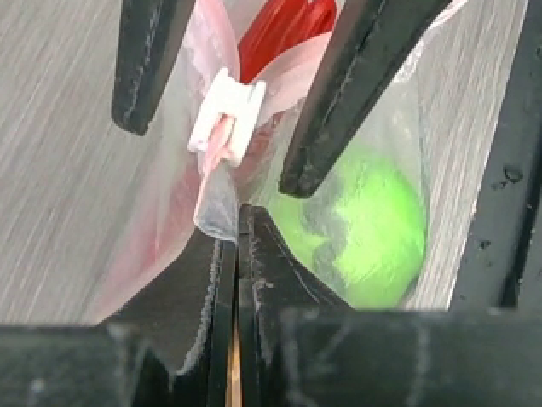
Between the spot at pixel 478,300 and the spot at pixel 23,346, the one lying at greater depth is the spot at pixel 478,300.
The estimated depth of the spot at pixel 5,321 from the camera is 17 inches.
Measured point to point, the spot at pixel 26,307 and the spot at pixel 461,261 are 12 inches apart.
Between the spot at pixel 5,321 and the spot at pixel 89,17, the distance is 9 inches.
In this image, the depth of the spot at pixel 26,307 is roughly 18 inches.
